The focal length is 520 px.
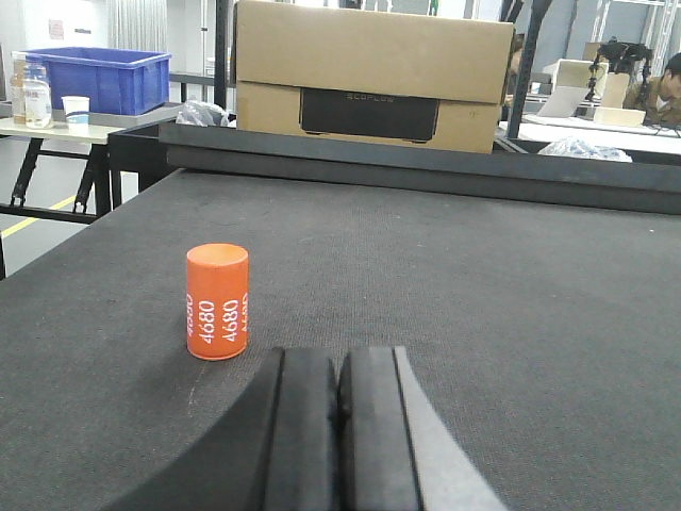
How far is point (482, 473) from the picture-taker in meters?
0.317

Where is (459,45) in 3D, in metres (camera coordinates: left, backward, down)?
(-0.217, -0.883, -0.315)

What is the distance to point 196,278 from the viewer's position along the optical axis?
380 mm

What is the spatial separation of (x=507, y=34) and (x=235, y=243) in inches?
23.26

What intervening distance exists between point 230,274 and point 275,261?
212mm

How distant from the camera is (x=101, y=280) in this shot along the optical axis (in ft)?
1.708

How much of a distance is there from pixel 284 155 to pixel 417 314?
1.670ft

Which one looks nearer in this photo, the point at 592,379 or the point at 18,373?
the point at 18,373

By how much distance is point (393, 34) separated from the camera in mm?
879

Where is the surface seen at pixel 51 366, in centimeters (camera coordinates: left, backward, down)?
(19.9, -38.3, 9.5)

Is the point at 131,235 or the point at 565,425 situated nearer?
the point at 565,425

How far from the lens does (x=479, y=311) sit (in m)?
0.514

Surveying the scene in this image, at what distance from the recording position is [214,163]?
947 mm

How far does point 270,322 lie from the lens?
462mm

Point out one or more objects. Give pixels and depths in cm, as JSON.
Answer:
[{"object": "orange cylinder", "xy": [217, 301], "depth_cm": 38.3}]

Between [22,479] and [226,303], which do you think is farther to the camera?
[226,303]

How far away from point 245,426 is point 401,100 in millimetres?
885

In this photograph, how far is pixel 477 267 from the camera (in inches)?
24.42
